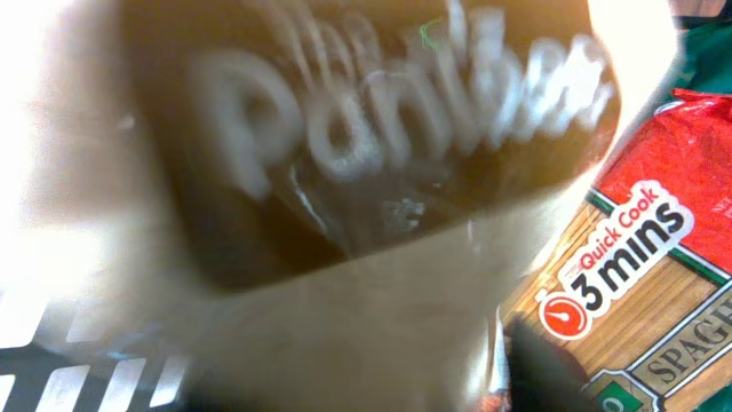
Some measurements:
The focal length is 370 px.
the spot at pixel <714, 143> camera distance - 146 mm
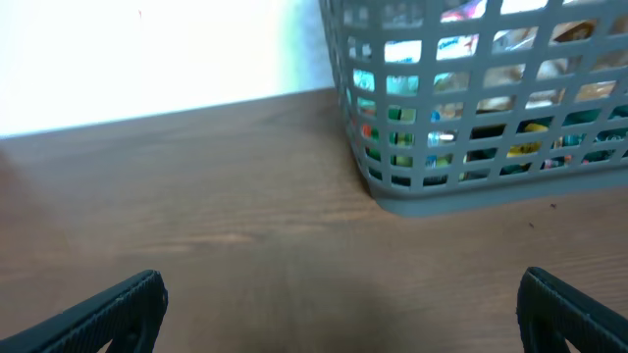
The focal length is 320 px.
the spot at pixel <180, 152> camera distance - 470 mm
